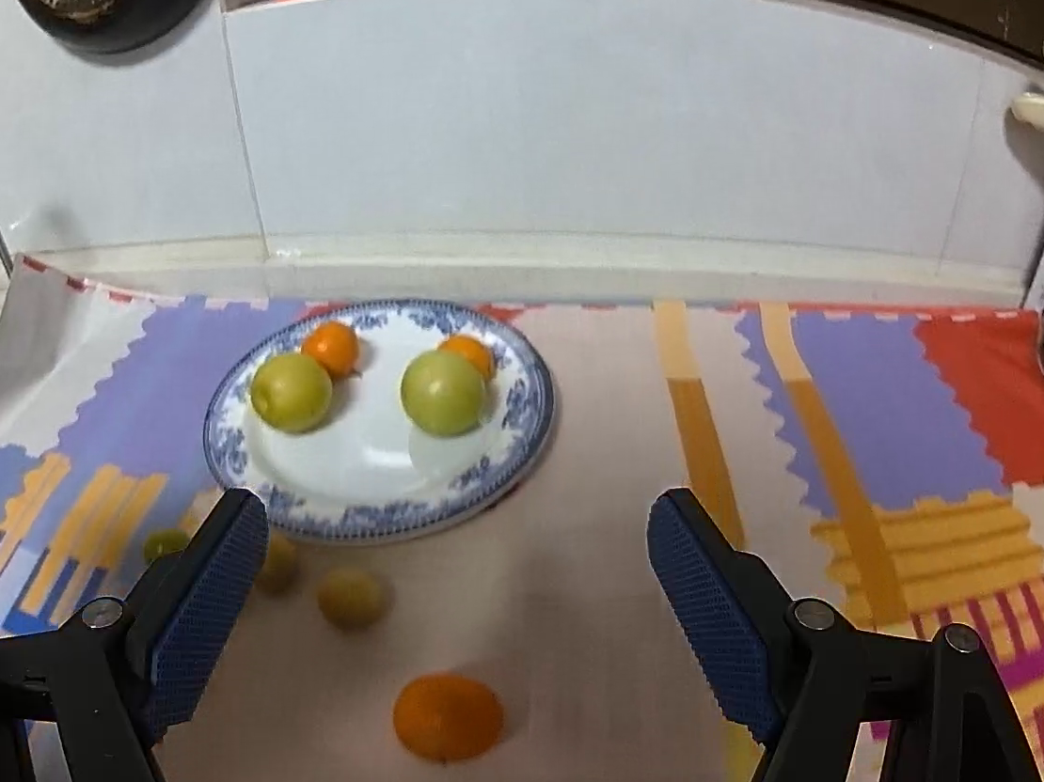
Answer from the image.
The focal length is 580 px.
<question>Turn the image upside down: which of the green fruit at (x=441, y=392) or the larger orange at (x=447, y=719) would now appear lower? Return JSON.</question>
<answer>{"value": "the green fruit"}</answer>
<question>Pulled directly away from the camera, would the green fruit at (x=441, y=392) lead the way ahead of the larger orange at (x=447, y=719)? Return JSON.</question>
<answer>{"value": "yes"}</answer>
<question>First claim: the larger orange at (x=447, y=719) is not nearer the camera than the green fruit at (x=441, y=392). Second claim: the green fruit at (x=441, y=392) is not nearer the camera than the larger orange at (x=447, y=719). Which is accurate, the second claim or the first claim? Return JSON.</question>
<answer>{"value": "the second claim"}</answer>
